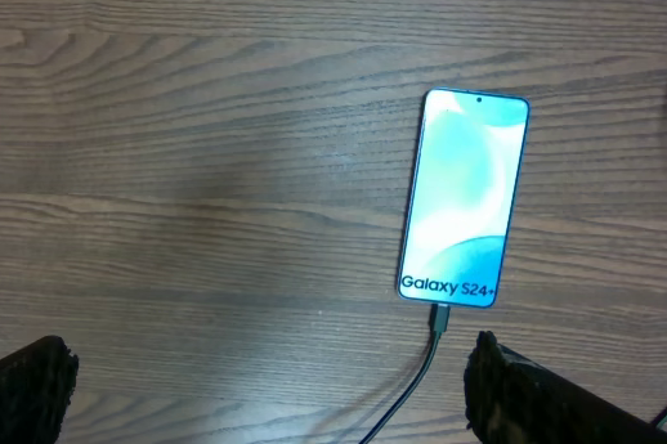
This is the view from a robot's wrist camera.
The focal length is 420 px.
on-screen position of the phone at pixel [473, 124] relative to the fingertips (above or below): above
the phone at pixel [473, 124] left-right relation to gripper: right
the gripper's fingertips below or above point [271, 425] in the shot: above
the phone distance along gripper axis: 230 millimetres
